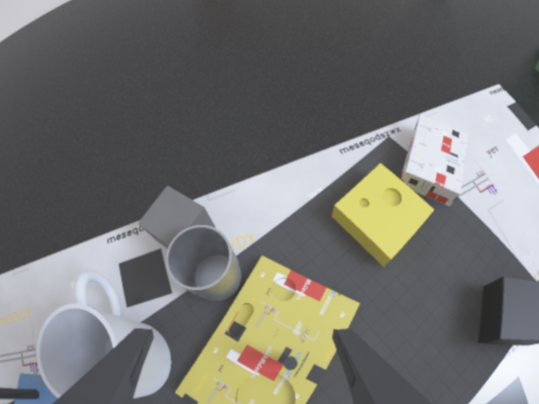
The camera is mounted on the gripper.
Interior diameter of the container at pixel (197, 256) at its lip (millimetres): 49
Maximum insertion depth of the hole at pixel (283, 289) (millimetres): 4
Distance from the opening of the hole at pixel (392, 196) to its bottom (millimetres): 5
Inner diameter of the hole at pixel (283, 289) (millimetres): 22
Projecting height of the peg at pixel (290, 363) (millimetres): 58
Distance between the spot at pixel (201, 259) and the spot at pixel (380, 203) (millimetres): 177
